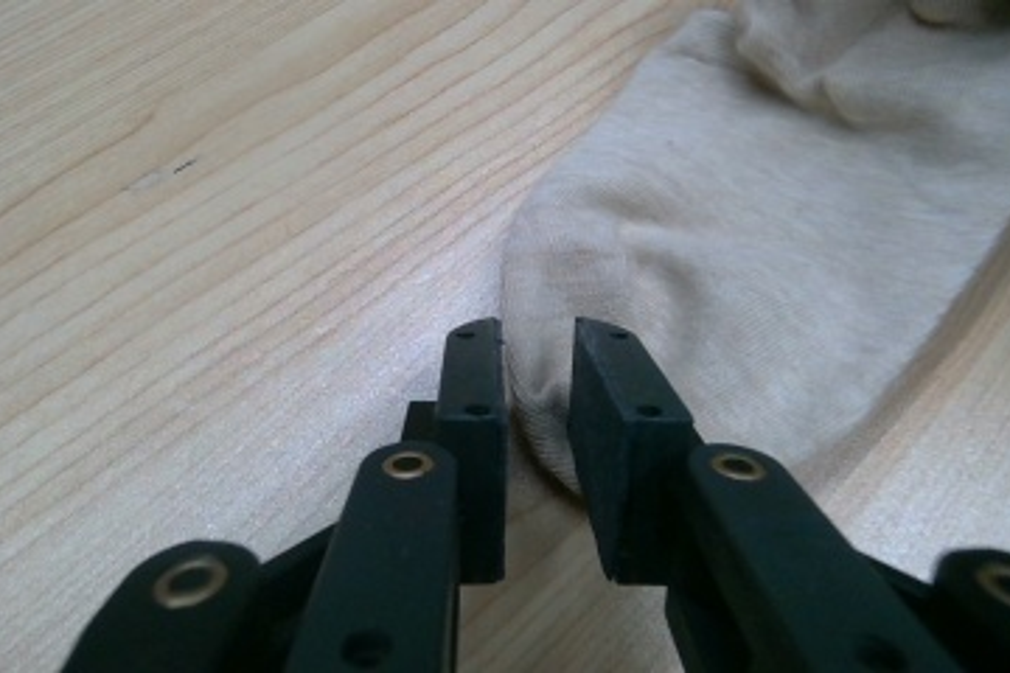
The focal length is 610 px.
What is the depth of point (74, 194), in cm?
14.3
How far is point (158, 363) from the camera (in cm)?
12.2
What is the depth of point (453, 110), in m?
0.153
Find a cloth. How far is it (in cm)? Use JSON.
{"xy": [767, 217], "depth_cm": 11.9}
